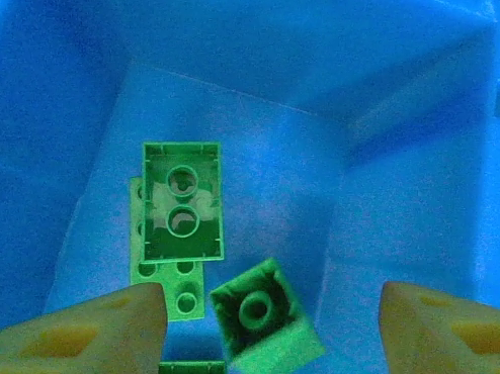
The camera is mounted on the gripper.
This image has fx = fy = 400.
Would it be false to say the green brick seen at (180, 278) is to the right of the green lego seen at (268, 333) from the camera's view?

Yes.

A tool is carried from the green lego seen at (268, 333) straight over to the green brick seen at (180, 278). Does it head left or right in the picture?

Left.

